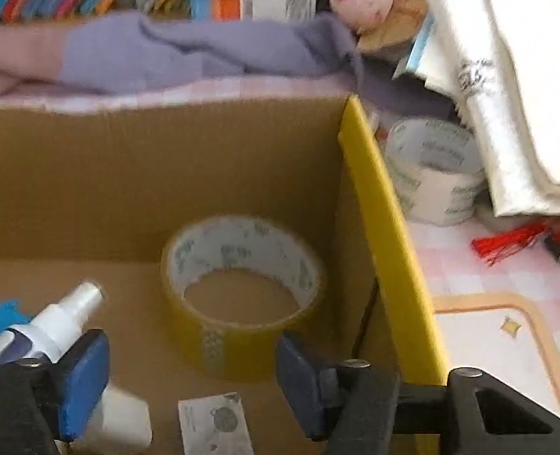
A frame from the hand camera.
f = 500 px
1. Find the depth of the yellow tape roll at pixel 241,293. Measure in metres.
0.301 metres.
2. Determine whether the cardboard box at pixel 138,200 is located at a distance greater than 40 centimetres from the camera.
No.
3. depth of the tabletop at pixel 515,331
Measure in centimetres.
29.4 centimetres.
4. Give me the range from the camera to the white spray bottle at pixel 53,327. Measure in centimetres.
20.5 centimetres.
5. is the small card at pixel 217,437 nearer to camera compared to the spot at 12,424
No.
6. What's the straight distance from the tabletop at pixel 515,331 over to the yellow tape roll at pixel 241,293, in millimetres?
174 millimetres.
